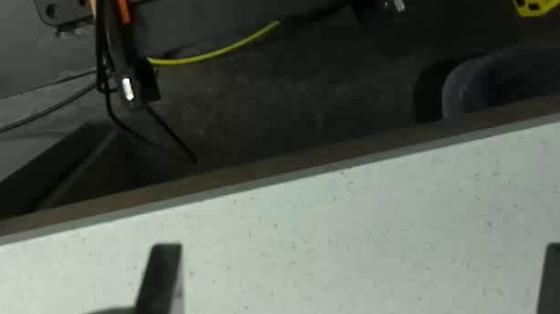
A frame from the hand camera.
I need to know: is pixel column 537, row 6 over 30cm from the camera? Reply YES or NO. YES
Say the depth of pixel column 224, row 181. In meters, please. 0.50m
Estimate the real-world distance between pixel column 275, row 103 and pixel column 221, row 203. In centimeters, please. 94cm
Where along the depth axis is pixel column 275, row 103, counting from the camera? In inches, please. 55in
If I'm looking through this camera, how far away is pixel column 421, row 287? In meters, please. 0.49m
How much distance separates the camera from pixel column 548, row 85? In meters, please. 0.95m
